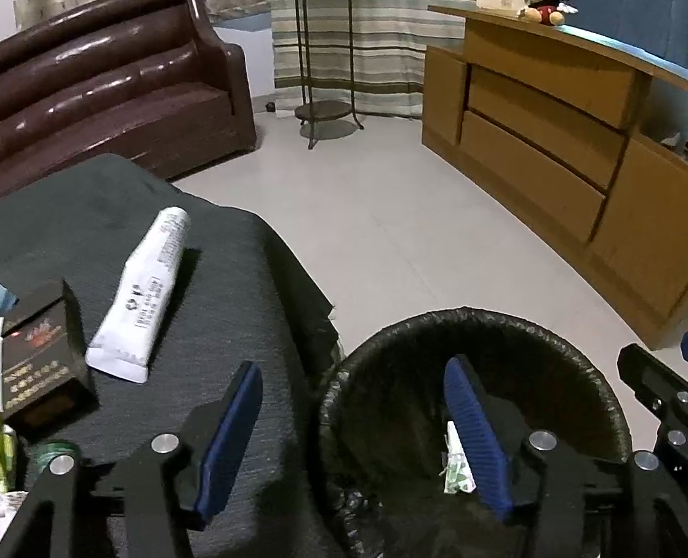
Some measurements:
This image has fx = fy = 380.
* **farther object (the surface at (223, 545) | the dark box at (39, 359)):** The dark box at (39, 359).
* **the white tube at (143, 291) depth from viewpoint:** 17.0 centimeters.
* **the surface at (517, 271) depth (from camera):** 101.5 centimeters.
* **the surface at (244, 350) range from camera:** 16.7 centimeters.
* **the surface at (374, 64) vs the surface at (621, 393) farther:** The surface at (374, 64).
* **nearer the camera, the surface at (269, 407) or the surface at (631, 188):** The surface at (269, 407).
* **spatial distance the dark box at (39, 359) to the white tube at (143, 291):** 6.9 centimeters.
